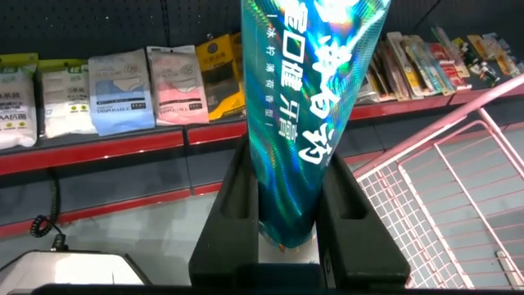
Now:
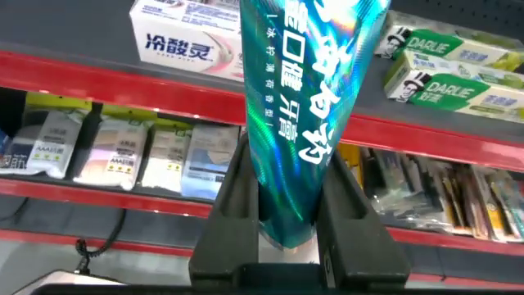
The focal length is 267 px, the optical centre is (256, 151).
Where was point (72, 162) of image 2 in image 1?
out of view
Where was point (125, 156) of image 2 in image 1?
[11, 110]
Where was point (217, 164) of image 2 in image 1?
[128, 91]
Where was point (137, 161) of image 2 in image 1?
[30, 113]
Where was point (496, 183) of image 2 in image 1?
[410, 48]
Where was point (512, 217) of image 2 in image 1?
[426, 74]
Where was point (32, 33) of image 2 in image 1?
out of view
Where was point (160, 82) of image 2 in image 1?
out of view
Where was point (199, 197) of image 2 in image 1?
[120, 131]
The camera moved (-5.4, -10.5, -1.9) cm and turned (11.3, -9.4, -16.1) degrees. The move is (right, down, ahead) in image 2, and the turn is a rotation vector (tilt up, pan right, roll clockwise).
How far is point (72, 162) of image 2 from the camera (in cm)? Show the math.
In image 1: out of view, so can't triangulate
Estimated depth: about 64.5 cm
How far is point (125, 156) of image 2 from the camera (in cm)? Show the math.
In image 1: (11, 110)
Lens distortion: small
Without the rotation = (11, 110) rotated by (-11.3, 9.4, 16.1) degrees = (97, 113)
Shift in y = 113 - 156 = -43 px
Pixels from centre = 113 - 151 = -38 px
Depth = (focal length * move down - pixels from centre * move ahead) / shift = (267 * (-10.5) - (-38) * (-1.9)) / (-43) = (-2803.5 - 72.2) / (-43) = -2875.7 / (-43) = 66.9 cm
